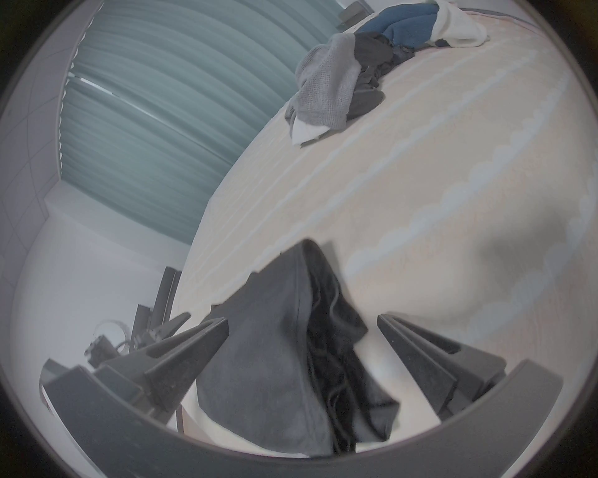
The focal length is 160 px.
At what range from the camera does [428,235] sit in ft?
0.295

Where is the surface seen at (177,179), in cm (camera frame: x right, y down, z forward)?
(-134.2, -66.0, 147.8)

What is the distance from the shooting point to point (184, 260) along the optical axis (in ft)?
7.175

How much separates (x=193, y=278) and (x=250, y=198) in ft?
1.378

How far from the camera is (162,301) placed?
66.79 inches

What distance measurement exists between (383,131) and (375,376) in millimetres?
231

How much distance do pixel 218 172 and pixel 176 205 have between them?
0.780 metres

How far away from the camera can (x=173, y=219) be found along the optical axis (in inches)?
73.80

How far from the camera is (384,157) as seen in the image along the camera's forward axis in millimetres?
140

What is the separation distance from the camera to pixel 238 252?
300 millimetres

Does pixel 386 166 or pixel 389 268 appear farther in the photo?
pixel 386 166

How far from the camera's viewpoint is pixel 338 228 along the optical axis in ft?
0.492

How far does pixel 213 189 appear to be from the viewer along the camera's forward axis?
5.456 feet

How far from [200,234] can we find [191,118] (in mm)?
1115

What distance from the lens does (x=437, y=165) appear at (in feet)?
0.319

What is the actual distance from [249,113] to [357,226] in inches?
60.20

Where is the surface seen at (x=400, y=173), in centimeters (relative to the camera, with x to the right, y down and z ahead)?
(8.9, -5.7, 12.2)

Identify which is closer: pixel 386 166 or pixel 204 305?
pixel 386 166

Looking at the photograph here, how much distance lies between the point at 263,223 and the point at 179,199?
203.0 cm

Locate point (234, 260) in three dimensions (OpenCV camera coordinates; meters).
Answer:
(-0.123, 0.042, 0.299)

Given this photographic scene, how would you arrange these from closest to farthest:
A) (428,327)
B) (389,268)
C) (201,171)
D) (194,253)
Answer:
(428,327), (389,268), (194,253), (201,171)

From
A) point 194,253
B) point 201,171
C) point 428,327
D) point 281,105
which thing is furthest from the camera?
point 201,171
